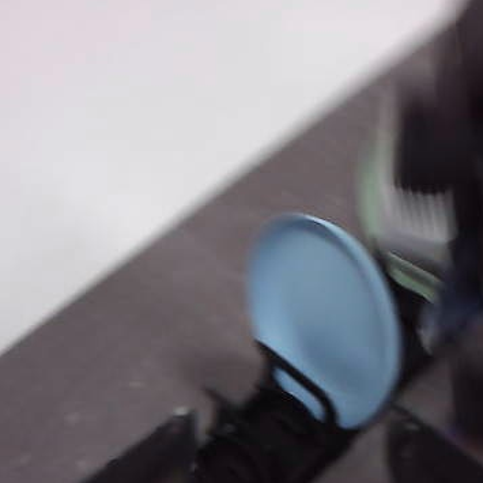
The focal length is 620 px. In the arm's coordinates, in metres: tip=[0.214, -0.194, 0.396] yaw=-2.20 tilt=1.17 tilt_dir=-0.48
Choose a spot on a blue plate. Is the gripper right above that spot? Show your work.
Blue plate: at (323, 319)
Spot straight below the gripper: below the picture
Gap right in the picture ≈ -0.072 m
Gap up in the picture ≈ 0.317 m
Picture right, in the arm's axes = (cos(yaw), sin(yaw)) = (cos(-2.20), sin(-2.20)) = (-0.589, -0.808)
Picture up, in the arm's axes = (-sin(yaw), cos(yaw)) = (0.808, -0.589)
Move = gap right × picture right + gap up × picture up = -0.072 × (-0.589, -0.808) + 0.317 × (0.808, -0.589) = (0.299, -0.129) m
New position = tip + move = (0.214, -0.194) + (0.299, -0.129) = (0.513, -0.323) m
Distance to move = √(0.299² + (-0.129)²) = 0.326 m
Lined up (within 0.02 m)? 0.326 ≥ 0.02, so no
